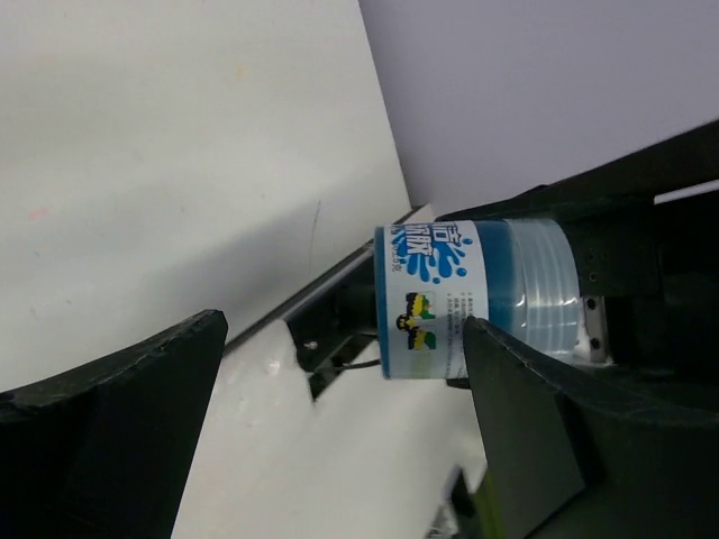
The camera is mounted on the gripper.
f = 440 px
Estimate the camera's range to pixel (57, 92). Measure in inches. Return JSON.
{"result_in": 12.9}
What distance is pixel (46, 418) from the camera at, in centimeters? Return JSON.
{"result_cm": 6.7}
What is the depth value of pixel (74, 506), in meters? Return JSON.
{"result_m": 0.075}
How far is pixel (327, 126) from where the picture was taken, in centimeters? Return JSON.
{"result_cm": 57.6}
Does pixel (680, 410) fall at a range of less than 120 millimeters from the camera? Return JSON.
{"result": true}
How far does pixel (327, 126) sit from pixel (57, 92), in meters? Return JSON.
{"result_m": 0.315}
